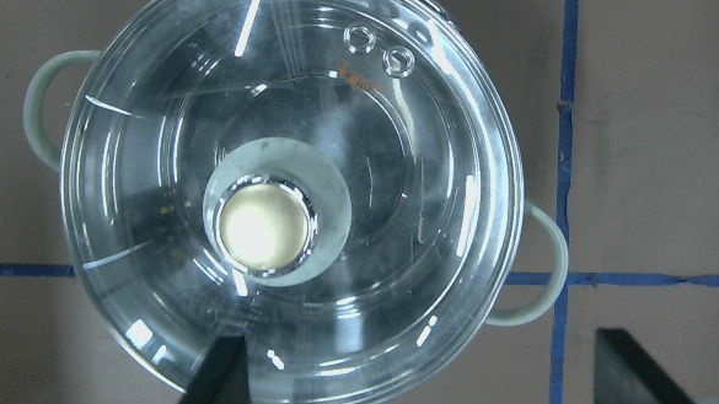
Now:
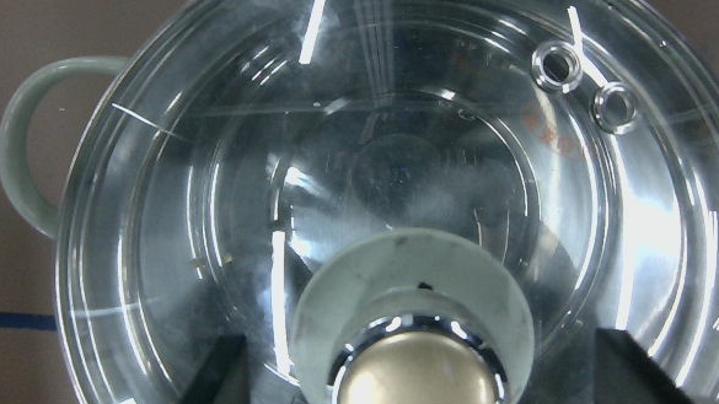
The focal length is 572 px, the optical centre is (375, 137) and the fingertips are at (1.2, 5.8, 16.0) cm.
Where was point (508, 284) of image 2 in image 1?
[332, 170]
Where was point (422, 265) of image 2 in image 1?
[277, 156]
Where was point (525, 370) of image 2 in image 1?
[347, 224]
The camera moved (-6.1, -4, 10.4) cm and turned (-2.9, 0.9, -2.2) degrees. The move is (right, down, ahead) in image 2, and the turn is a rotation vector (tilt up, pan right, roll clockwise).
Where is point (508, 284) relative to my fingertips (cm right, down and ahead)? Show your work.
Match in image 1: (332, 170)
Lens distortion: small
With the camera's turn undone = (332, 170) rotated by (2.9, -0.9, 2.2) degrees = (322, 139)
Shift in x = 322 - 508 = -186 px
Pixels from centre = 322 - 375 = -53 px
Depth = (focal length × move right - pixels from centre × move ahead) / shift = (572 × (-6.1) - (-53) × 10.4) / (-186) = (-3489.2 - (-551.2)) / (-186) = -2938 / (-186) = 15.8 cm
Right of the camera = (x - centre x) × depth / focal length = (508 - 375) × 15.8 / 572 = 3.7 cm
Down from the camera = (y - centre y) × depth / focal length = (284 - 137) × 15.8 / 572 = 4.1 cm
From the fingertips = (right, down, depth) - fingertips = (3.7, 4.1, 15.8) - (1.2, 5.8, 16.0) = (2.5, -1.7, -0.2) cm
Between the fingers? maybe
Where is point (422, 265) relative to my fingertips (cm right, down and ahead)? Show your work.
Match in image 1: (277, 156)
Lens distortion: small
With the camera's turn undone = (277, 156) rotated by (2.9, -0.9, 2.2) degrees = (268, 123)
Shift in x = 268 - 422 = -154 px
Pixels from centre = 268 - 375 = -107 px
Depth = (focal length × move right - pixels from centre × move ahead) / shift = (572 × (-6.1) - (-107) × 10.4) / (-154) = (-3489.2 - (-1112.8)) / (-154) = -2376.4 / (-154) = 15.4 cm
Right of the camera = (x - centre x) × depth / focal length = (422 - 375) × 15.4 / 572 = 1.3 cm
Down from the camera = (y - centre y) × depth / focal length = (265 - 137) × 15.4 / 572 = 3.4 cm
From the fingertips = (right, down, depth) - fingertips = (1.3, 3.4, 15.4) - (1.2, 5.8, 16.0) = (0.1, -2.4, -0.6) cm
Between the fingers? no
